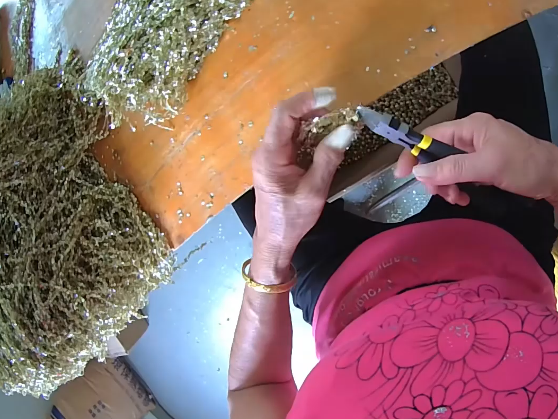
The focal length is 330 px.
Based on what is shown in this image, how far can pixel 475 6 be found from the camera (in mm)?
228

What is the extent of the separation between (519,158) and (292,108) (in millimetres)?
160

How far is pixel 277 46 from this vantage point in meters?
0.302

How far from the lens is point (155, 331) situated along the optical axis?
1.376 meters

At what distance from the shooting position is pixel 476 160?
187 millimetres

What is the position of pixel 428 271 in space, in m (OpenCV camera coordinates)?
(0.145, 0.060, 0.293)

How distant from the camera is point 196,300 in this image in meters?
1.243

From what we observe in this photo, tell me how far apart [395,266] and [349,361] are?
5.68 inches

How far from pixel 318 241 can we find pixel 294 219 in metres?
0.224

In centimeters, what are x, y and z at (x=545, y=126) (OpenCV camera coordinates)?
(35.0, -12.6, 32.5)

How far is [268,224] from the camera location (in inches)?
10.41

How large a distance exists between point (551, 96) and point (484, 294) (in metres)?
0.817

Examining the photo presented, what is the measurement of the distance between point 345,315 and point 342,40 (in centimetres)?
28.7

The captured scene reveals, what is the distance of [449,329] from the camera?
17.9 centimetres

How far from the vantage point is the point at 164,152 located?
0.380m

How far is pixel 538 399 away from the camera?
0.116 meters

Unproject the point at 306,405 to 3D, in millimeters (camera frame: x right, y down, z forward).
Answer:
(13, 134, 196)

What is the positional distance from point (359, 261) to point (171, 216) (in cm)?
23.9
